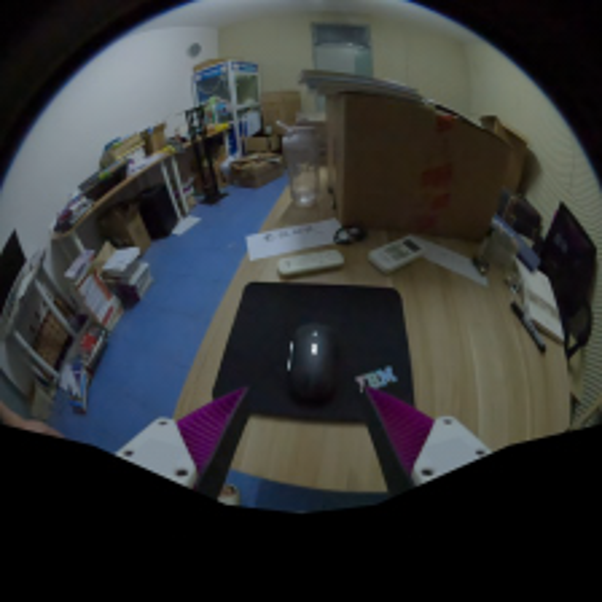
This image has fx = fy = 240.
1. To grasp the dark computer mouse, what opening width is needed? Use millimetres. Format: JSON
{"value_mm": 54}
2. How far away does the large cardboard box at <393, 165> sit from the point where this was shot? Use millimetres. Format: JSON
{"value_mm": 373}
